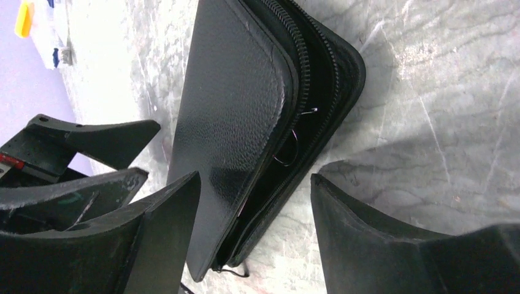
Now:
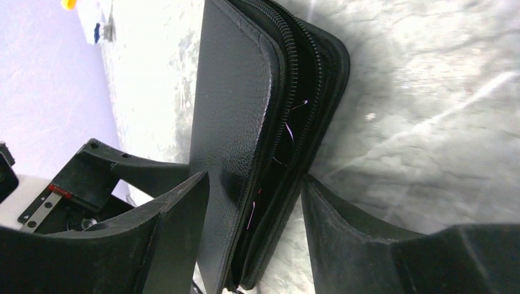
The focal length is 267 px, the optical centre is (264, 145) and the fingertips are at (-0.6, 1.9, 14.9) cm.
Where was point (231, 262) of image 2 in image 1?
[219, 247]
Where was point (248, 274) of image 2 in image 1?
[236, 255]
